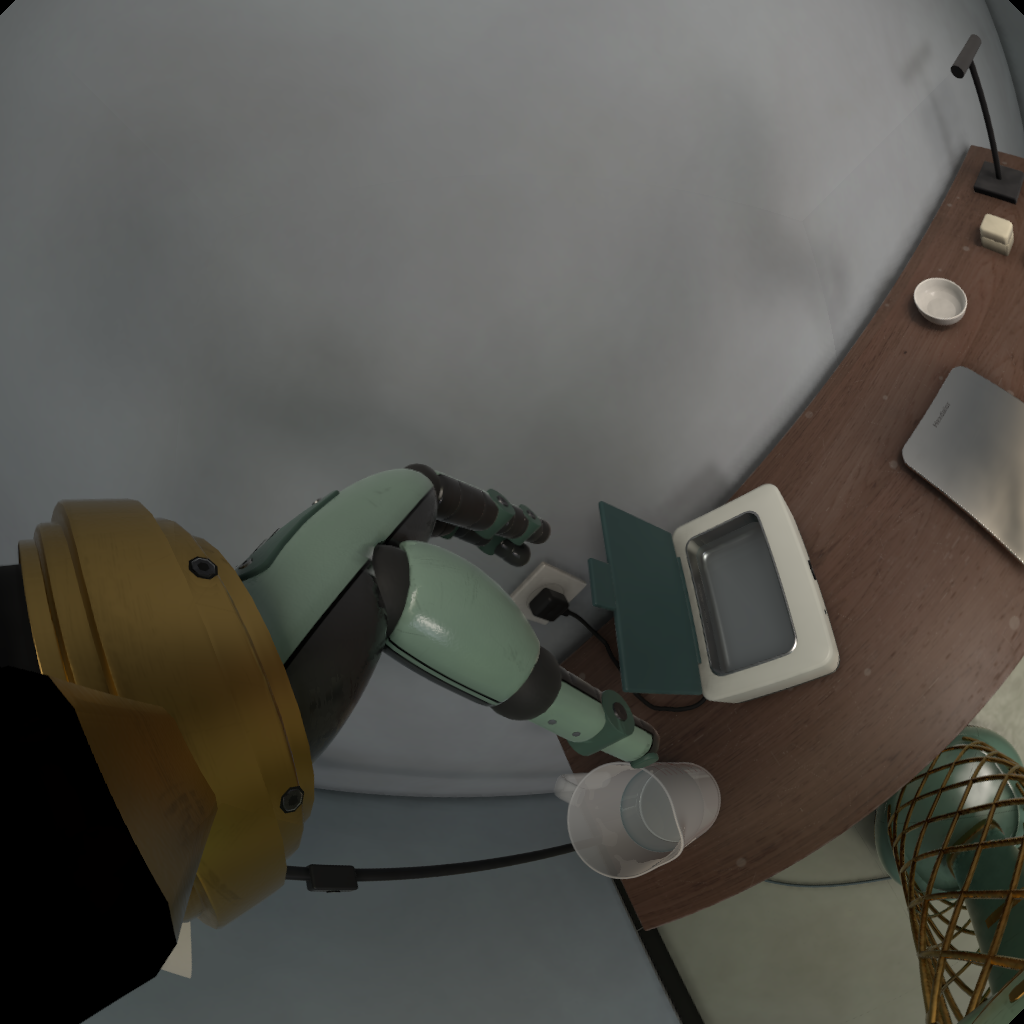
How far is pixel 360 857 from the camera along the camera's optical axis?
0.650 m

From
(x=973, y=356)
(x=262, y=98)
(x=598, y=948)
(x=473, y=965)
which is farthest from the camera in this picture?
(x=598, y=948)

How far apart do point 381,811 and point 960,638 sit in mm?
1068

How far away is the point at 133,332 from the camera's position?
0.224 metres

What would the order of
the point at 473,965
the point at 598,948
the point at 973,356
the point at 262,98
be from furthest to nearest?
1. the point at 598,948
2. the point at 473,965
3. the point at 973,356
4. the point at 262,98

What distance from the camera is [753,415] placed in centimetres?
47.6

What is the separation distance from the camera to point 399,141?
0.717 feet

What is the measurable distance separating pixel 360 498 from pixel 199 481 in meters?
0.338

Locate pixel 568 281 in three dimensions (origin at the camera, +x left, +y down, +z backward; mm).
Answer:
(-47, -192, -322)

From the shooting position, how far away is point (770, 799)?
1.080ft

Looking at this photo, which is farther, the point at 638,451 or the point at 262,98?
the point at 638,451

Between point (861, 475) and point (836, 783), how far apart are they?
1.142ft

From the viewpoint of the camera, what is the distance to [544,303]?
0.328 metres

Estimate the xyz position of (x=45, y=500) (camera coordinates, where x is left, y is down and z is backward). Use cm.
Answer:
(47.6, -1.2, -25.1)

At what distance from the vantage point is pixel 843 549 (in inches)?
15.19

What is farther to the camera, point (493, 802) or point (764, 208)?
point (493, 802)

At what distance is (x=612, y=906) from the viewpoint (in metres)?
0.862

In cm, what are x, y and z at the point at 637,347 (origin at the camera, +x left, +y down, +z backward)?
(-11.9, -15.6, -37.7)

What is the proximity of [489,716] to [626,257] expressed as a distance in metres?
0.710

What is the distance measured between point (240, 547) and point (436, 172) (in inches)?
14.80

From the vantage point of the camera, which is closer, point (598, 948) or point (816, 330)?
point (816, 330)

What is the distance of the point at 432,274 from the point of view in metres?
0.289

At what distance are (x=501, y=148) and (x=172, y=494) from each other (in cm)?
40.5
